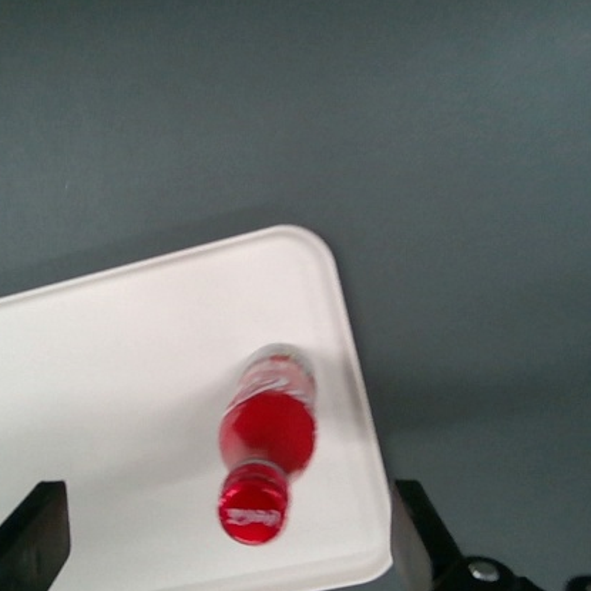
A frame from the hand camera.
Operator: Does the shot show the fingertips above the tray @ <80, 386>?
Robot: No.
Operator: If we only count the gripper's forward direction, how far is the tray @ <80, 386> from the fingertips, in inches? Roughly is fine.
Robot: The tray @ <80, 386>: 9 inches.
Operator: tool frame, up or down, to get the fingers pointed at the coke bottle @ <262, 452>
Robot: You'd move down.
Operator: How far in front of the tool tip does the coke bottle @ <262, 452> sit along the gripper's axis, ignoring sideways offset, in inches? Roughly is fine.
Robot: About 4 inches.
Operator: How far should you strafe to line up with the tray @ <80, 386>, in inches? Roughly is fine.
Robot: From here, 5 inches to the left.
